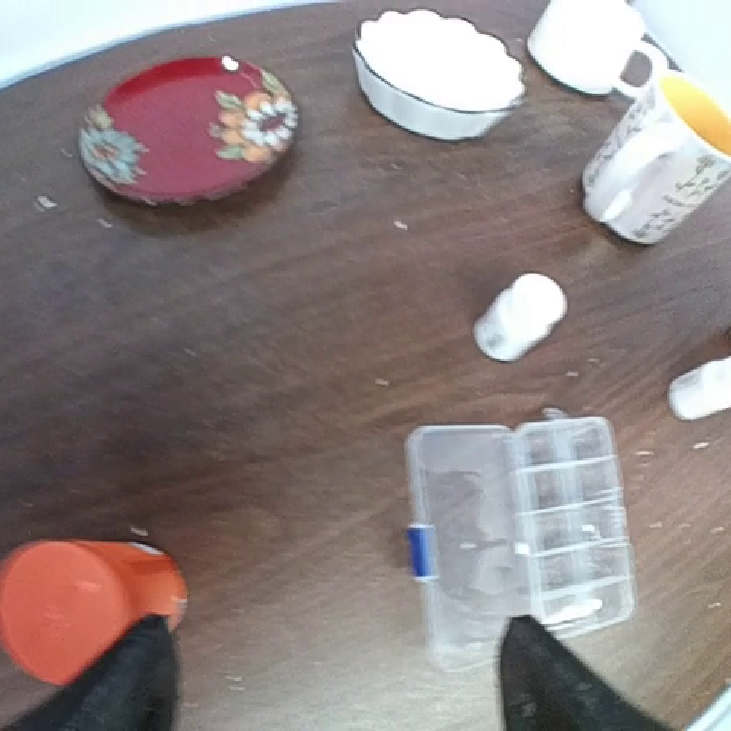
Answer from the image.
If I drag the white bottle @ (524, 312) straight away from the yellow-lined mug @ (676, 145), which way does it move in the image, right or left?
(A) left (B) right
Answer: A
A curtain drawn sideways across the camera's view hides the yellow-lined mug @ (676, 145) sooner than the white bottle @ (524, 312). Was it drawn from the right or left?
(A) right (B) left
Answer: A
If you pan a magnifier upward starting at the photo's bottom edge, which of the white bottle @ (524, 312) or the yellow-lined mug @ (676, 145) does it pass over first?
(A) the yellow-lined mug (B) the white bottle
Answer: B
